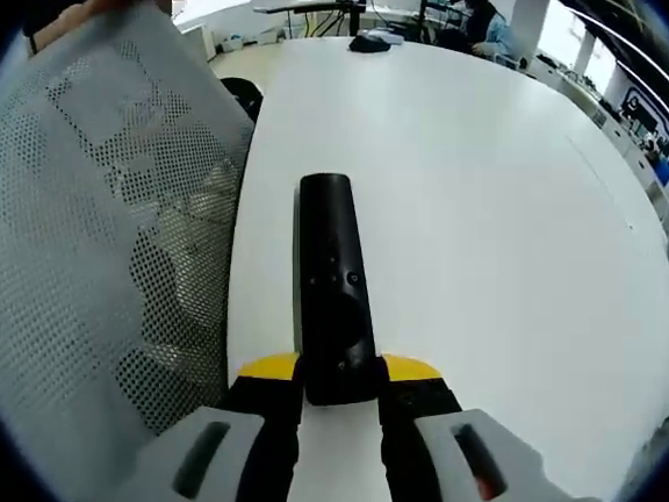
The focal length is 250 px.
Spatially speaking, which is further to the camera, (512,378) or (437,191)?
(437,191)

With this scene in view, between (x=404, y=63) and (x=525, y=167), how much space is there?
0.331 metres

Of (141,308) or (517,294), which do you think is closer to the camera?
(141,308)

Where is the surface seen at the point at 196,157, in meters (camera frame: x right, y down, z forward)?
(-0.123, -0.083, 0.182)

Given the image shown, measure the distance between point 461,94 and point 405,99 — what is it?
128mm

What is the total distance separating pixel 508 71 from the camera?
486 millimetres

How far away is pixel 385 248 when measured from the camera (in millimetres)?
162

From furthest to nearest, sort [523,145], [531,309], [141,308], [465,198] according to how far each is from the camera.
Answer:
[523,145], [465,198], [531,309], [141,308]

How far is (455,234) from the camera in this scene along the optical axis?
6.62 inches

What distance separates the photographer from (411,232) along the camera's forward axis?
168 mm

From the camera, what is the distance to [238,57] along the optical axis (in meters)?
2.515

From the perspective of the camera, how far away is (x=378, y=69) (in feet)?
1.114

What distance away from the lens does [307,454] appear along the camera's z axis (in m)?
0.099

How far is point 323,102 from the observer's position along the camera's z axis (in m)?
0.264

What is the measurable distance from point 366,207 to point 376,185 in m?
0.026

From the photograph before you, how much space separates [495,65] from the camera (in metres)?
0.492

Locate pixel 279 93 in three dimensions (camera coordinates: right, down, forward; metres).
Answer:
(-0.078, -0.218, 0.283)

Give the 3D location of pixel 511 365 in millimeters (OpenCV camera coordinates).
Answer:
(117, 77, 118)

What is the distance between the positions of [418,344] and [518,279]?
98mm

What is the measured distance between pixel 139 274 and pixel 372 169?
19.4cm

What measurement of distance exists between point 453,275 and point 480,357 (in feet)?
0.192

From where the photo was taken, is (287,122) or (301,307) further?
(287,122)

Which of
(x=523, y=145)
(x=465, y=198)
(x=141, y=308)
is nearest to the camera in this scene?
(x=141, y=308)
